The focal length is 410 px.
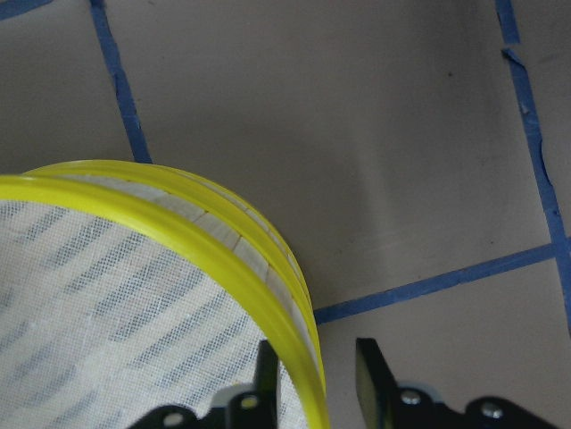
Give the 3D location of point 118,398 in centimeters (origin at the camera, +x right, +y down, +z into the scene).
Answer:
(-7.9, 8.6, 19.4)

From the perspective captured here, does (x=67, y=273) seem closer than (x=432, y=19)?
Yes

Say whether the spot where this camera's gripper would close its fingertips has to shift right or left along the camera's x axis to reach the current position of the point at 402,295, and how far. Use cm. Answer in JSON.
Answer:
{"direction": "right", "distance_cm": 6.3}

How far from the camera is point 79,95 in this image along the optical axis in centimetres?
25.4

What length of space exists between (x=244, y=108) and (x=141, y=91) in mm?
64

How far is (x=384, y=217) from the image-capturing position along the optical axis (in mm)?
264

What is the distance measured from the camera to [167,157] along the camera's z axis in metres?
0.258

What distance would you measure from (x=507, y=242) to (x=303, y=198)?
135 millimetres

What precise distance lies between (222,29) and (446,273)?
0.208 m

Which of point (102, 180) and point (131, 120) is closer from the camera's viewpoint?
point (102, 180)

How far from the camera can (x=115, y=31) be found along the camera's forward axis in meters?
0.251

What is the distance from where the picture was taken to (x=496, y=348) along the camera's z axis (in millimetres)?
274

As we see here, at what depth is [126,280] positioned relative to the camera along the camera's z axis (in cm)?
18.6

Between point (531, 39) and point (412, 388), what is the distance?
0.791 feet

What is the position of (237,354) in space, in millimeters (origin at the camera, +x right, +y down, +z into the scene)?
(-23, 65, 194)

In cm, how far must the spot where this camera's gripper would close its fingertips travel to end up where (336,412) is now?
13.8

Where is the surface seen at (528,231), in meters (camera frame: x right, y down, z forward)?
(0.156, 0.011, 0.267)

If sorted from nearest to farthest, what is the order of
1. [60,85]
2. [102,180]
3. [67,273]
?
1. [102,180]
2. [67,273]
3. [60,85]

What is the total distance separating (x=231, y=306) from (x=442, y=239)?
0.488 feet

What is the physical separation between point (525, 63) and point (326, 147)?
0.444ft

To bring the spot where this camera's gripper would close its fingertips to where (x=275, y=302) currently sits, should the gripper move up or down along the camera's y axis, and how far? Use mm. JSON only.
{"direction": "up", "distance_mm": 29}

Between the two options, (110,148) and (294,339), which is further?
(110,148)

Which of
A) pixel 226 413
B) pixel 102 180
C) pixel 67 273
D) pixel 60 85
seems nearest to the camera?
pixel 226 413

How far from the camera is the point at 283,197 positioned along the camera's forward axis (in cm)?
26.2

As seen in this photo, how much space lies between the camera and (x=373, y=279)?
0.268 m

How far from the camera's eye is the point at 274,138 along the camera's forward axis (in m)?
0.259

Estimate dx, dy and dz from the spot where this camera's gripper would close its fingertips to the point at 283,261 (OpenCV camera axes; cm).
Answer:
(-1.3, -3.8, 1.1)
